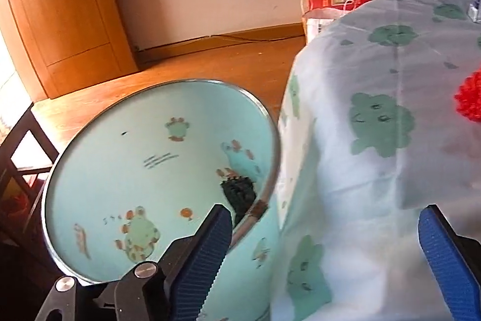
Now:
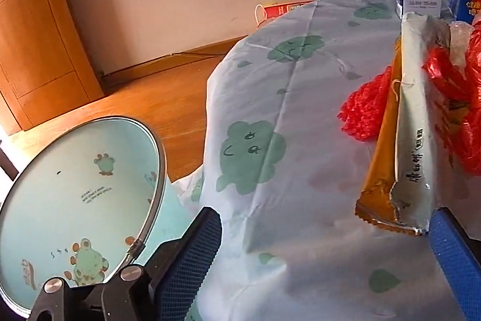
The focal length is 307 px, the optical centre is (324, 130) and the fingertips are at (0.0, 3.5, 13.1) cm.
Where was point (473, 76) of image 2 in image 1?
out of view
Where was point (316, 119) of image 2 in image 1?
[432, 98]
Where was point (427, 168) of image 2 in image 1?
out of view
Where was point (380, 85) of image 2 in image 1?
out of view
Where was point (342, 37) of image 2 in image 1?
[431, 30]
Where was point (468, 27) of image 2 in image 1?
out of view
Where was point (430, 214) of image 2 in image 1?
out of view
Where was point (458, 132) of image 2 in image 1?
out of view
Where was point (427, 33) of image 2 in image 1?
out of view
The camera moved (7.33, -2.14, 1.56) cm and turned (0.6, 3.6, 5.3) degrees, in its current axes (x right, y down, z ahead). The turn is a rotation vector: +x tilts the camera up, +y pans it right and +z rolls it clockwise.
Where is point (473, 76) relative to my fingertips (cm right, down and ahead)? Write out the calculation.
Same point in image 1: out of view, so can't triangulate
Estimated depth ≈ 16.2 cm
Right of the camera ≈ 8.7 cm
Down from the camera ≈ -3.2 cm
From the fingertips = (right, down, depth) − fingertips = (8.7, -3.2, 16.2) − (0.0, 3.5, 13.1) = (8.7, -6.7, 3.1) cm
If I closed now, would that point be between the fingertips? no
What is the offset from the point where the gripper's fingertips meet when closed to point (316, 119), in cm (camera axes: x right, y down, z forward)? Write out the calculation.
Same point in image 1: (432, 98)
Lens distortion: small
Without the rotation = (432, 98) rotated by (-0.6, -3.6, -5.3) degrees = (408, 93)
Parallax in x = 408 − 316 = 92 px
Pixels from centre = 408 − 324 = 84 px
Depth = (focal length × move right − pixels from centre × move ahead) ÷ parallax = (307 × 7.33 − 84 × 1.56) ÷ 92 = (2250.31 − 131.04) ÷ 92 = 2119.27 ÷ 92 = 23.0 cm
Right of the camera = (x − centre x) × depth ÷ focal length = (316 − 324) × 23.0 ÷ 307 = -0.6 cm
Down from the camera = (y − centre y) × depth ÷ focal length = (119 − 130) × 23.0 ÷ 307 = -0.8 cm
From the fingertips = (right, down, depth) − fingertips = (-0.6, -0.8, 23.0) − (0.0, 3.5, 13.1) = (-0.6, -4.3, 9.9) cm
If I closed now, would that point be between the fingertips? no
